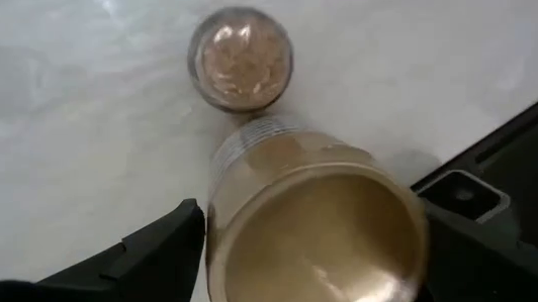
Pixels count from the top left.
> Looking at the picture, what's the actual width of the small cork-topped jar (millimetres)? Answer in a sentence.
The width across the small cork-topped jar works out to 37 mm.
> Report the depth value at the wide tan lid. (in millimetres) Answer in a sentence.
The distance between the lens and the wide tan lid is 92 mm.
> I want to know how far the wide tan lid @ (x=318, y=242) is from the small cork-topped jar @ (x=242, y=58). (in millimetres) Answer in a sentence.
The wide tan lid and the small cork-topped jar are 64 mm apart.
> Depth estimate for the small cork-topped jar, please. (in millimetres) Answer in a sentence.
Measured from the camera, the small cork-topped jar is 108 mm away.
